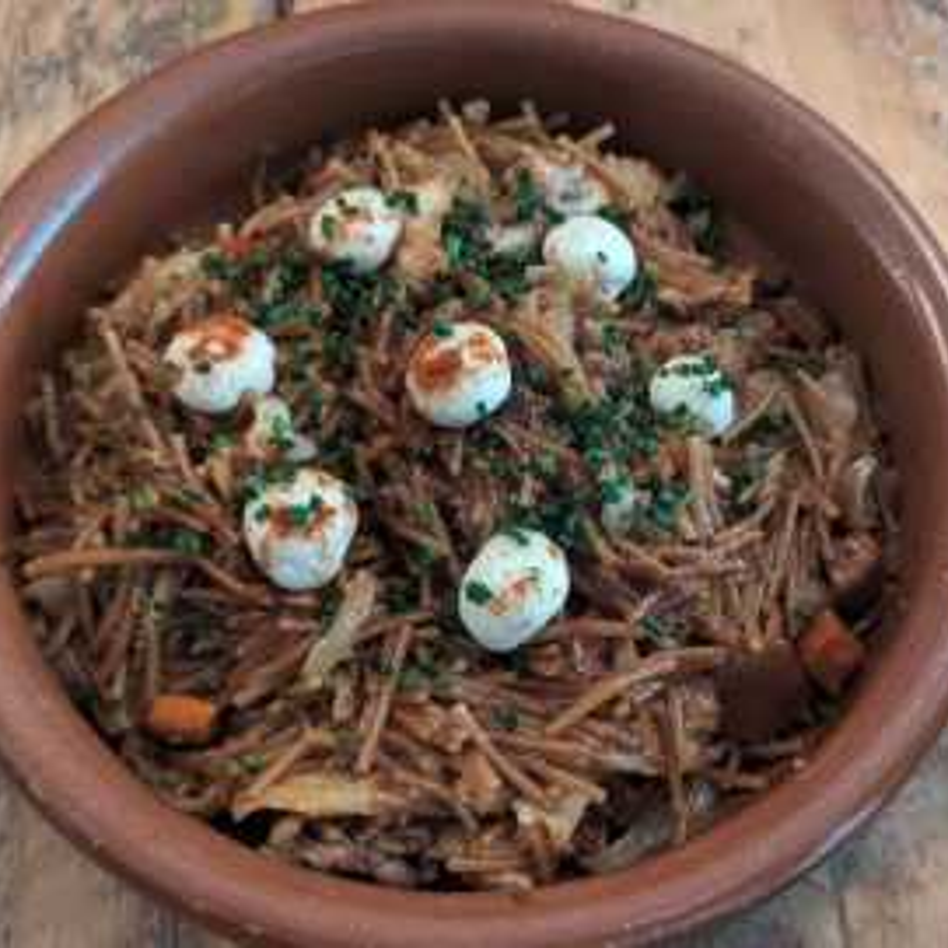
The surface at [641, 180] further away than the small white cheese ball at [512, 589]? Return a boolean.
True
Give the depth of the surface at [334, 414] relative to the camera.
Approximately 0.45 m
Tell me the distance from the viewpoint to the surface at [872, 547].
Approximately 0.46 m
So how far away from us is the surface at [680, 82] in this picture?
Approximately 0.49 m
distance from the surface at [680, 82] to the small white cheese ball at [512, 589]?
Approximately 0.11 m
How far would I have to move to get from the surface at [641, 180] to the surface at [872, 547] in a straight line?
Approximately 0.08 m
